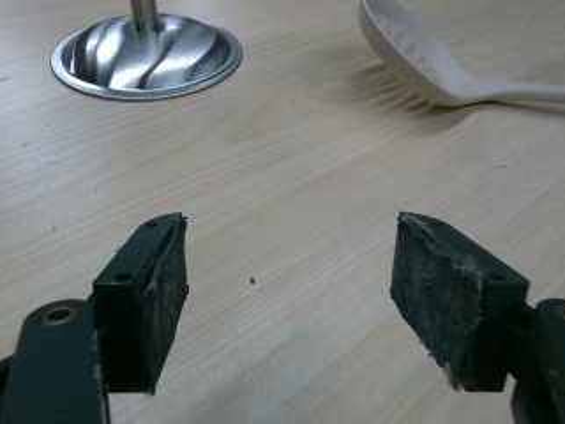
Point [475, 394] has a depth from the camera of 14 cm.
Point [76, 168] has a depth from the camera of 20 cm.
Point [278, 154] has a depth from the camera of 23 cm.
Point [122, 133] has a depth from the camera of 23 cm.
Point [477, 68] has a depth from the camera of 33 cm.
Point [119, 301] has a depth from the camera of 7 cm.
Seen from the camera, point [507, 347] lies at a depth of 7 cm.
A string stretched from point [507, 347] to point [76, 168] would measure 21 cm.
